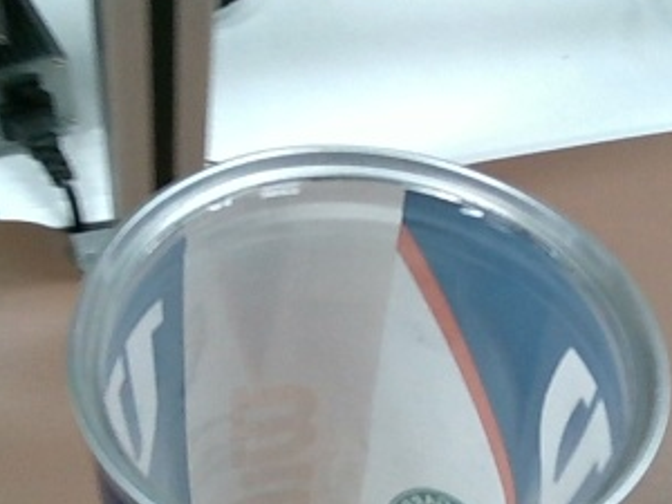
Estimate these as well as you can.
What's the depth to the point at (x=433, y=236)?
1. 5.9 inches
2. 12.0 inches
1.
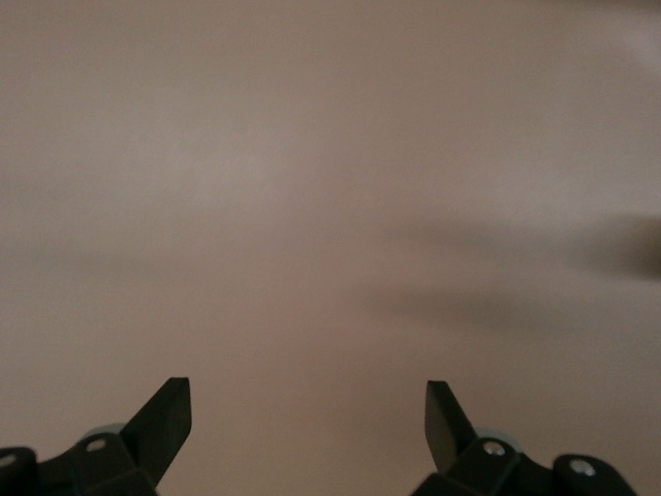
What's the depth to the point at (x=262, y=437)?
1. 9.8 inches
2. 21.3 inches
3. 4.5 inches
2.
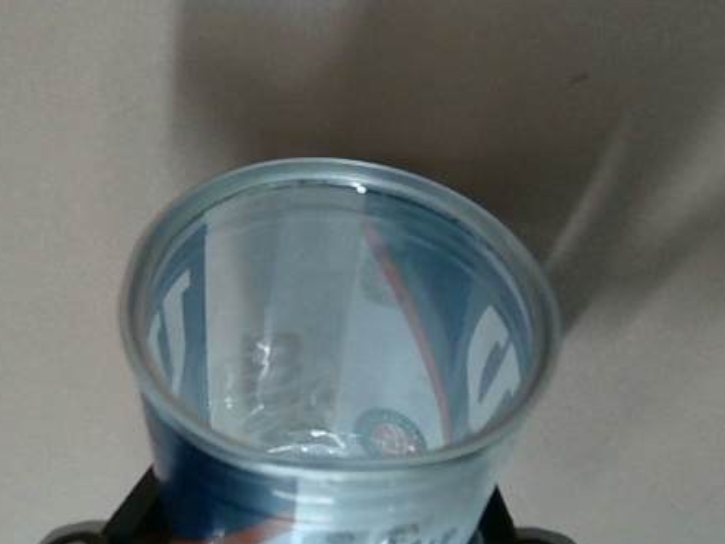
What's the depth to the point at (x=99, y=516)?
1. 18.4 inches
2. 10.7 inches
2.
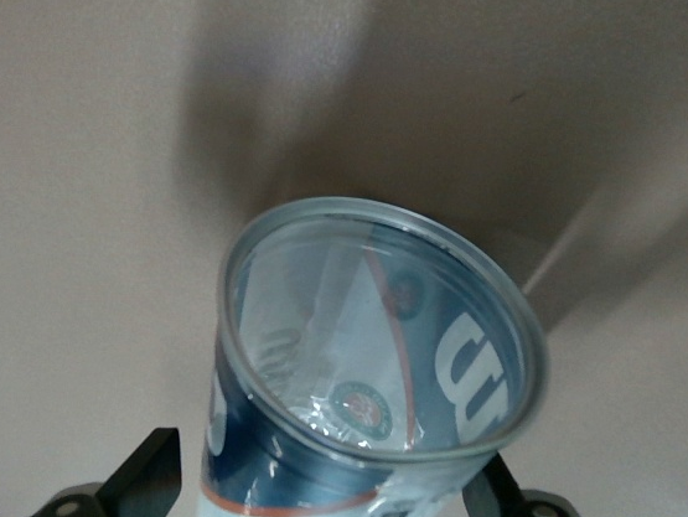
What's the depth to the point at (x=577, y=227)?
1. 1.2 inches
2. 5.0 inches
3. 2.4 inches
2.
